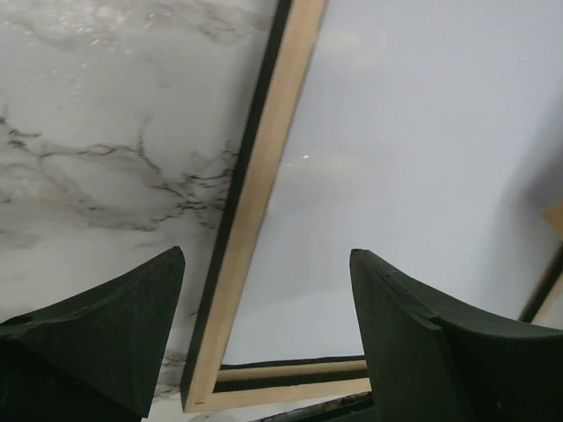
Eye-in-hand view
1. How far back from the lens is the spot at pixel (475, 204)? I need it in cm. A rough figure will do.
26 cm
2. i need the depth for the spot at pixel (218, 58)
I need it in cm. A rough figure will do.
16 cm
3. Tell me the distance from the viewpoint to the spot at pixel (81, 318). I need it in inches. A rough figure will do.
3 in
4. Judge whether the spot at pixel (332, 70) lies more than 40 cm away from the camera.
no
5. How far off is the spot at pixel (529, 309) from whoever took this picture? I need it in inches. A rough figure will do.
14 in
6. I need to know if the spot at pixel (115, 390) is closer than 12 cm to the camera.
yes
